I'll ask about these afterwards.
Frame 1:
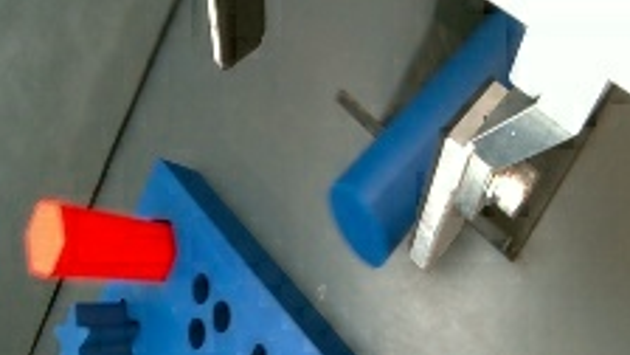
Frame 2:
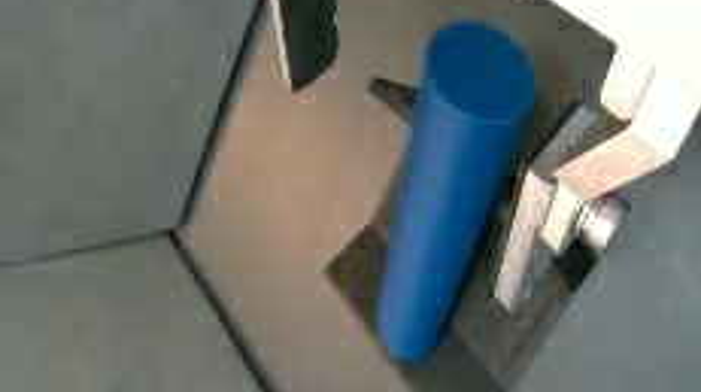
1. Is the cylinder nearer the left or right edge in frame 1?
Left
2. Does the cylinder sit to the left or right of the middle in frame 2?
Right
